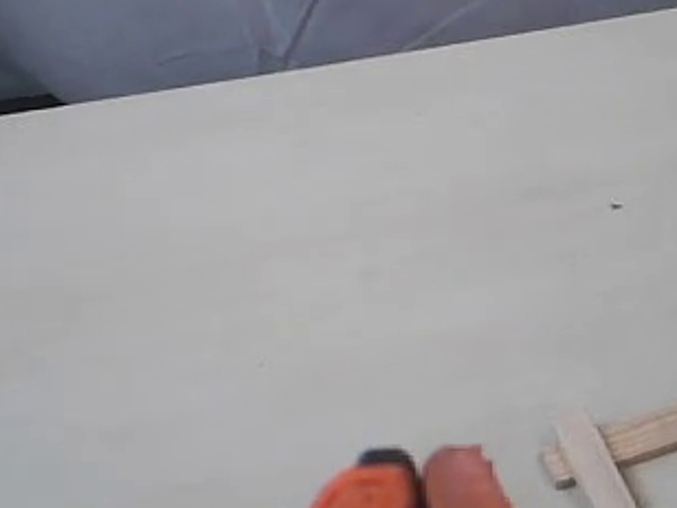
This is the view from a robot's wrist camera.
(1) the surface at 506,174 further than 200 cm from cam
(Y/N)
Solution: N
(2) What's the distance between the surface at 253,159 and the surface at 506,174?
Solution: 15 cm
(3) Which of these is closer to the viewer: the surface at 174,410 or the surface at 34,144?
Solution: the surface at 174,410
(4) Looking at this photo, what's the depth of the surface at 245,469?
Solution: 49 cm
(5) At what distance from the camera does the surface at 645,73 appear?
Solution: 70 cm
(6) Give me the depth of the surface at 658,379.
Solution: 51 cm
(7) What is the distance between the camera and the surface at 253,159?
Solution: 66 cm
